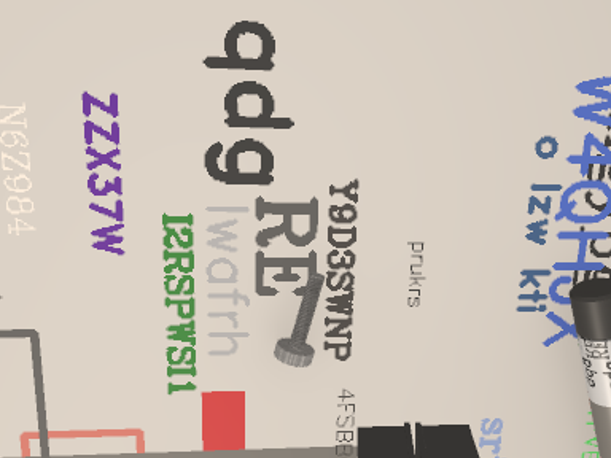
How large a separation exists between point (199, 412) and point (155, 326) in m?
0.03

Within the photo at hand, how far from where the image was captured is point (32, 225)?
0.20m

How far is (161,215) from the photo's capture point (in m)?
0.20

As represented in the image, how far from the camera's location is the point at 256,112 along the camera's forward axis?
191mm

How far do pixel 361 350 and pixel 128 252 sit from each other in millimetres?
78

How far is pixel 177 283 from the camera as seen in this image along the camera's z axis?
202mm

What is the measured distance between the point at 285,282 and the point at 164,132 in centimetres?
5.6

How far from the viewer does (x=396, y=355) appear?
0.21 metres

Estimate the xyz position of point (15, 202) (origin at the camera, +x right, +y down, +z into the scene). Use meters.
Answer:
(-0.081, -0.007, 0.193)

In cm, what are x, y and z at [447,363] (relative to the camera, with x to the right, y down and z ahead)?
(4.7, 4.4, 21.4)

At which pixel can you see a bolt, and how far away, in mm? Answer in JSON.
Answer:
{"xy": [301, 328], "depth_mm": 199}

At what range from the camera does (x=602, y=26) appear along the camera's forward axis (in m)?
0.19

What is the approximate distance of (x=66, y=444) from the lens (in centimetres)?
21.3

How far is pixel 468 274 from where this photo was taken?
0.21 meters
